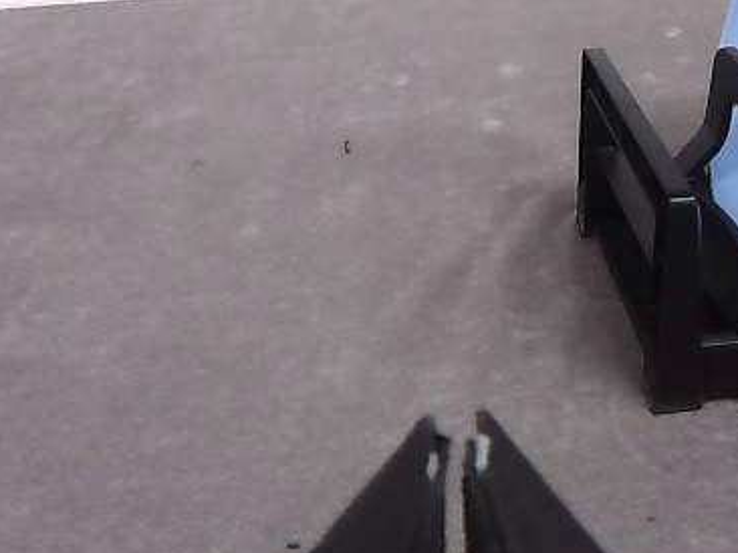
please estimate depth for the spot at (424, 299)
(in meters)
About 0.351 meters.
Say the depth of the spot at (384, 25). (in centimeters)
About 61.3 centimeters.
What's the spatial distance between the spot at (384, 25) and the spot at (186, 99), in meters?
About 0.152 meters.
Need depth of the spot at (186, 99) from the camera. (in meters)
About 0.540 meters.
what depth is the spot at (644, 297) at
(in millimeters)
About 298 millimeters.
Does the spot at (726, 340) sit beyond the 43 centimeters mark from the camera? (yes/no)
No.
